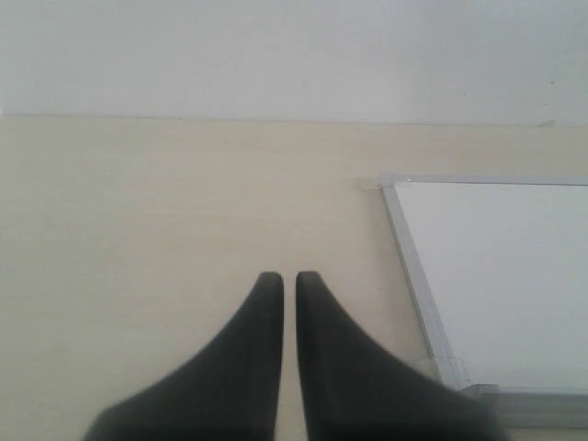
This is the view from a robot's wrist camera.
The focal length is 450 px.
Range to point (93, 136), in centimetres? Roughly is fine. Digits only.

61

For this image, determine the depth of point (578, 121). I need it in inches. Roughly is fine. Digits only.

27

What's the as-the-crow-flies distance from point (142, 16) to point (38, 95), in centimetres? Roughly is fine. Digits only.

20

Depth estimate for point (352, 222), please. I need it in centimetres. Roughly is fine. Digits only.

46

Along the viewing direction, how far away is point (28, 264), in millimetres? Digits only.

399

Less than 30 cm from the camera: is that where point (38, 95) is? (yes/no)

no

